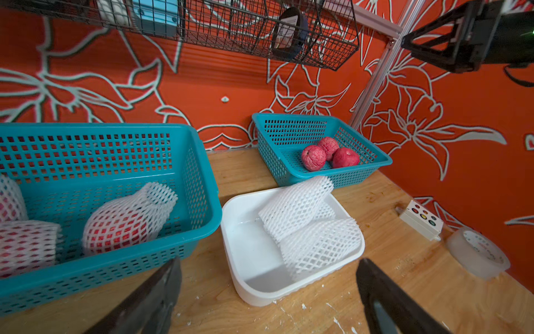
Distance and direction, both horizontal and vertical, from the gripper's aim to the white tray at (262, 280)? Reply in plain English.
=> Pointing the fingers straight at the white tray at (262, 280) calls for a shift of 0.5 inches to the left and 8.1 inches down.
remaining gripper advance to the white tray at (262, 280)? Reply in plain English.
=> The approach-axis offset between the TCP and the white tray at (262, 280) is 4.9 inches.
